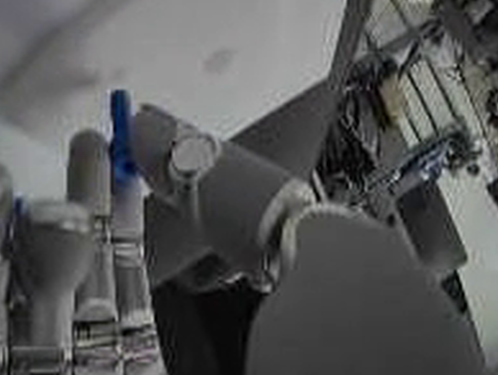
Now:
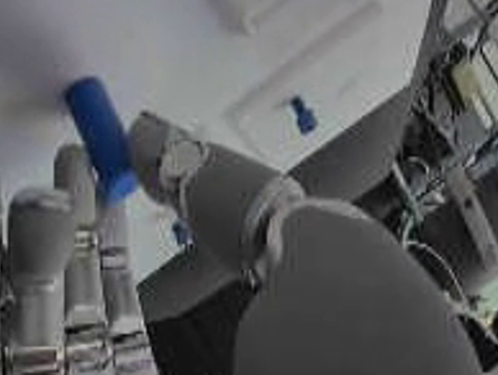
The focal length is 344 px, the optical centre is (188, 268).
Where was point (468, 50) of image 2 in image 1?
[397, 67]
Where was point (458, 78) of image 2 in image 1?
[385, 95]
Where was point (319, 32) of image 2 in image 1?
out of view
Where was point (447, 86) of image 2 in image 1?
[375, 102]
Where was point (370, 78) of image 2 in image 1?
[266, 57]
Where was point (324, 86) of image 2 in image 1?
[180, 58]
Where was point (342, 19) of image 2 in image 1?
out of view
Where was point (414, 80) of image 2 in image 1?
[335, 74]
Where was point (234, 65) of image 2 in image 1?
out of view
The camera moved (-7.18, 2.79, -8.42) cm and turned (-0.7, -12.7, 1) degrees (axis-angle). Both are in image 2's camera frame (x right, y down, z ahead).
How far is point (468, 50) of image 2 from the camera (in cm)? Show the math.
In image 1: (397, 67)
Lens distortion: too large to triangulate
Depth by eye ≈ 95.9 cm
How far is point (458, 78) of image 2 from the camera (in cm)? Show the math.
In image 1: (385, 95)
Lens distortion: too large to triangulate
Depth by eye ≈ 95.7 cm
